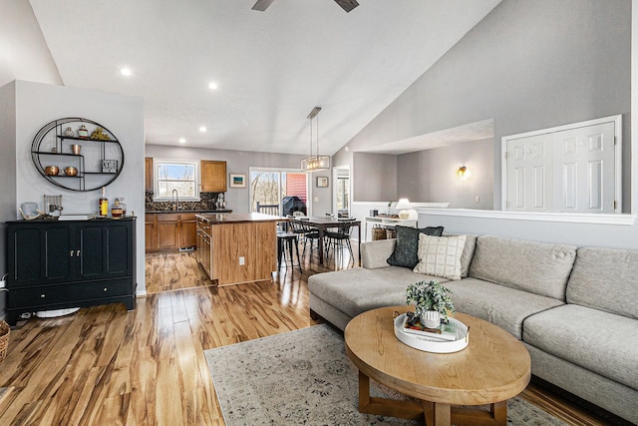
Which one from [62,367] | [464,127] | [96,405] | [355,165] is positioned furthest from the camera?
[355,165]

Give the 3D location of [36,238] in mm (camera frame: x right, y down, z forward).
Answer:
(-2755, 253, 3074)

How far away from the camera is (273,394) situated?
6.32 ft

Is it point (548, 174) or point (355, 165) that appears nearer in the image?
point (548, 174)

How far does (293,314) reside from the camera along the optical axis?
10.7ft

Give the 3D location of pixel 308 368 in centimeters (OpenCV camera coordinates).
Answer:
(-7, 110, 222)

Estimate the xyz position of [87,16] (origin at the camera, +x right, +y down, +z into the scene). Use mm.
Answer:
(-2628, -2227, 3576)

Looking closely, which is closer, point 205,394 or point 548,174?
point 205,394

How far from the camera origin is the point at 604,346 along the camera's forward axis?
162 centimetres

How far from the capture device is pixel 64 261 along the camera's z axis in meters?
3.18

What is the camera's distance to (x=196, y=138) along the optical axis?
7.14 meters

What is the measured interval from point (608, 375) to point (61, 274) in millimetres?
4347

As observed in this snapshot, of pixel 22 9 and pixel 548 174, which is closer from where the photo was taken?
pixel 22 9

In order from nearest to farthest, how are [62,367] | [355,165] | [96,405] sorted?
[96,405] < [62,367] < [355,165]

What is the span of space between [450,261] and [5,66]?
472 centimetres

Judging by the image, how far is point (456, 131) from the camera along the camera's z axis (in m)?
5.60

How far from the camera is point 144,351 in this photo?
2.49m

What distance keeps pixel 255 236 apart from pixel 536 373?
3.52 m

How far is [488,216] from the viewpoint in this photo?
3.34 m

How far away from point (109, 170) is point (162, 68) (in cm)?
179

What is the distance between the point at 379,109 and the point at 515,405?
19.9 ft

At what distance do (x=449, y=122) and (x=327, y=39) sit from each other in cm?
249

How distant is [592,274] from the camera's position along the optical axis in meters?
2.19
